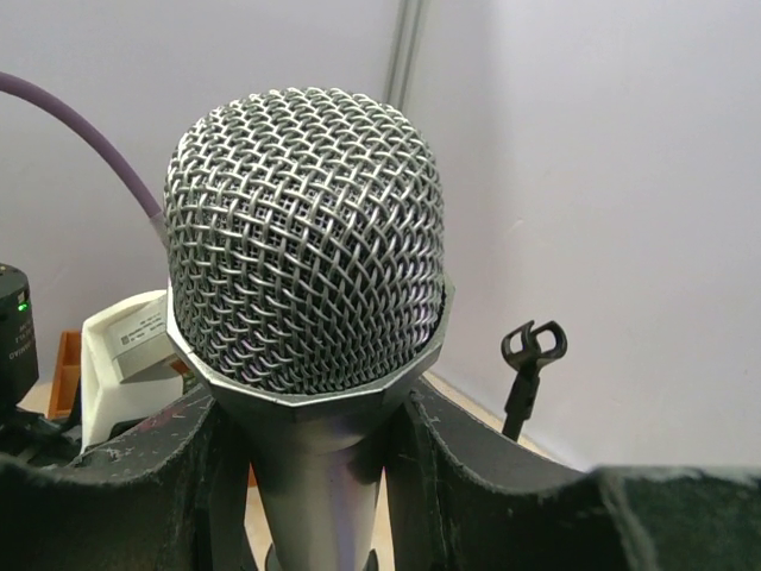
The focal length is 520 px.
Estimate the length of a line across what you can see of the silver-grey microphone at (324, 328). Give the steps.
Actual size ≈ 4.7 cm
Endpoints: (168, 331), (445, 327)
Apparent size = sqrt((445 - 168)^2 + (331 - 327)^2) = 277 px
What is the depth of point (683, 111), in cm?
52.4
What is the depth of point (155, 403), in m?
0.20
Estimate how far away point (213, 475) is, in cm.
8.1
